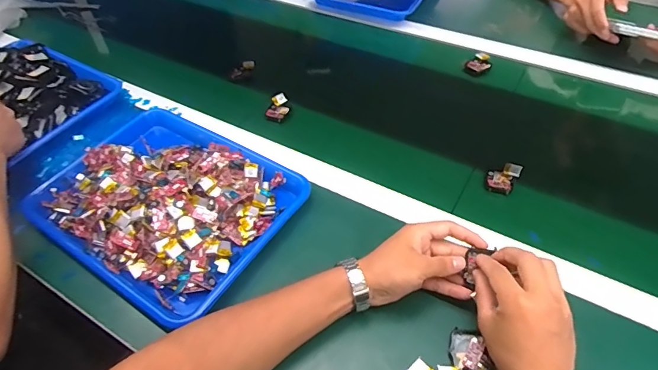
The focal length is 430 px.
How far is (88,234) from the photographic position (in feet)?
1.733

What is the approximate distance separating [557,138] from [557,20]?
410 millimetres

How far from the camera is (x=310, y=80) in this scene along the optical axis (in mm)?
1547

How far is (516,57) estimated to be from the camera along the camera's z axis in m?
0.776

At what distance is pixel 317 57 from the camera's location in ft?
4.794

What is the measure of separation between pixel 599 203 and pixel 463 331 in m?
0.829

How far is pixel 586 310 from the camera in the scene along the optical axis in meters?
0.468

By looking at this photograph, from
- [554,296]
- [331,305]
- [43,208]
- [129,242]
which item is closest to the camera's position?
[554,296]

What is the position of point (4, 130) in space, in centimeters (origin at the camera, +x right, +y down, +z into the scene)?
(-40.2, -6.8, 52.7)

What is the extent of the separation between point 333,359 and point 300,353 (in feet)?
0.114

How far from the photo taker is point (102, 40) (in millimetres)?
1291

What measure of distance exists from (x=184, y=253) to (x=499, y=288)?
1.148ft

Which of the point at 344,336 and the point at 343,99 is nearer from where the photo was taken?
the point at 344,336

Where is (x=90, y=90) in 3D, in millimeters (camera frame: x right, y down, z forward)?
(-398, -158, 710)

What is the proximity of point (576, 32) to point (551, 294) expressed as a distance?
64.2 cm

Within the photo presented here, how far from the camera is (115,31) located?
1.296m

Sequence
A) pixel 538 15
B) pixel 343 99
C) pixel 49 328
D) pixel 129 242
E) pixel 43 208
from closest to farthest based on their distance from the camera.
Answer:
pixel 129 242 < pixel 43 208 < pixel 49 328 < pixel 538 15 < pixel 343 99

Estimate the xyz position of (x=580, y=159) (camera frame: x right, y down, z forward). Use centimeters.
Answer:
(65.2, -6.5, 110.2)

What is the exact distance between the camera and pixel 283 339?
1.357ft

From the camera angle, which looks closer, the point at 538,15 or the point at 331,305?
the point at 331,305

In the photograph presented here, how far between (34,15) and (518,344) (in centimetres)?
117.4

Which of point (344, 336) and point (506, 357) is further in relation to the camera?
point (344, 336)

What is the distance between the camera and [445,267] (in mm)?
448
